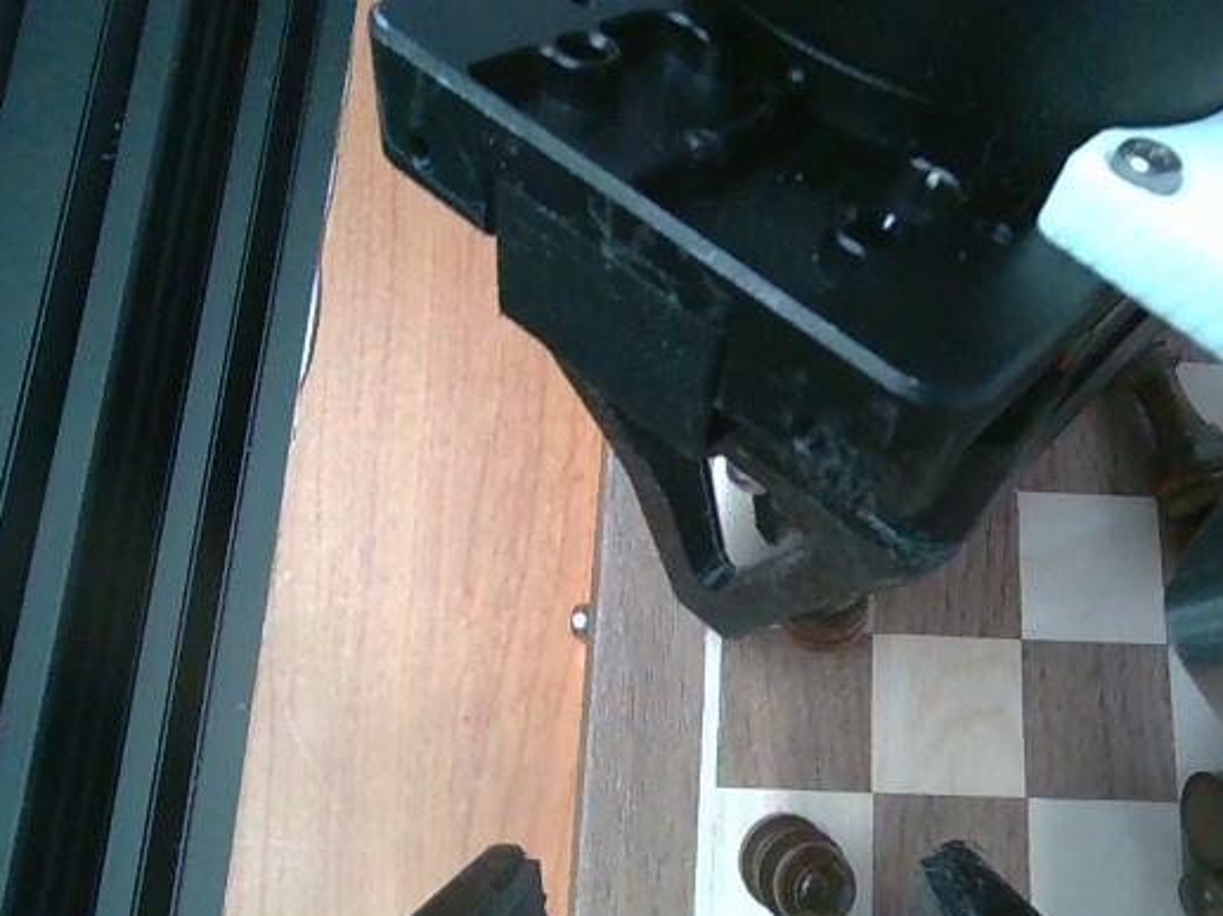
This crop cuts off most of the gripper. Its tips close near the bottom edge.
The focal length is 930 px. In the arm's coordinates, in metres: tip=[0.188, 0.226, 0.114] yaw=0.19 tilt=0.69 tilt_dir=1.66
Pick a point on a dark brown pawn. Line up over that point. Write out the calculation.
Dark brown pawn: at (798, 874)
Going straight down, the gripper lands at: (693, 850)
Gap right in the picture ≈ 0.013 m
Gap up in the picture ≈ 0.000 m
Picture right, in the arm's axes = (cos(yaw), sin(yaw)) = (cos(0.19), sin(0.19)) = (0.982, 0.189)
Picture up, in the arm's axes = (-sin(yaw), cos(yaw)) = (-0.189, 0.982)
Move = gap right × picture right + gap up × picture up = 0.013 × (0.982, 0.189) + 0.000 × (-0.189, 0.982) = (0.013, 0.002) m
Goal = tip + move = (0.188, 0.226) + (0.013, 0.002) = (0.201, 0.228) m
Distance to move = √(0.013² + 0.002²) = 0.013 m
Already lined up (within 0.02 m)? 0.013 < 0.02, so yes
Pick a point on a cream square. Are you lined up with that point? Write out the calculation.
Cream square: at (945, 720)
Going straight down, the gripper lands at: (693, 850)
Gap right in the picture ≈ 0.048 m
Gap up in the picture ≈ 0.024 m
Picture right, in the arm's axes = (cos(yaw), sin(yaw)) = (cos(0.19), sin(0.19)) = (0.982, 0.189)
Picture up, in the arm's axes = (-sin(yaw), cos(yaw)) = (-0.189, 0.982)
Move = gap right × picture right + gap up × picture up = 0.048 × (0.982, 0.189) + 0.024 × (-0.189, 0.982) = (0.043, 0.033) m
Goal = tip + move = (0.188, 0.226) + (0.043, 0.033) = (0.231, 0.259) m
Distance to move = √(0.043² + 0.033²) = 0.054 m
Lined up (within 0.02 m)? 0.054 ≥ 0.02, so no
